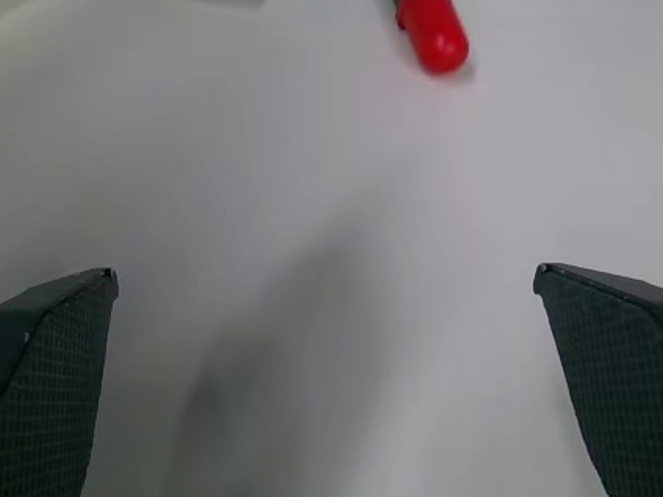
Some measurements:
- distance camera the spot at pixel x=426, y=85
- approx. 8.3 in
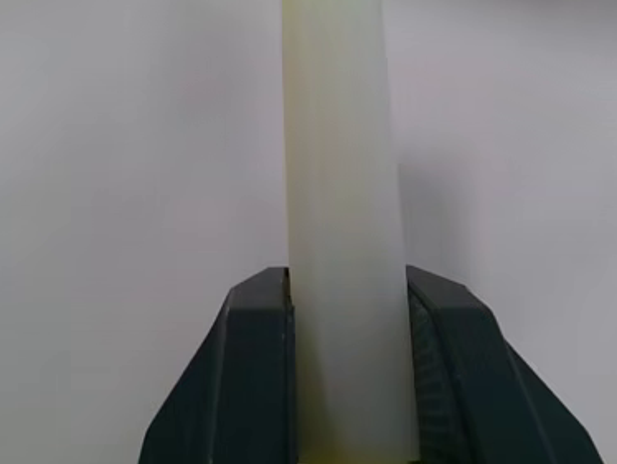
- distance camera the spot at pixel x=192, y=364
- approx. 2.8 in
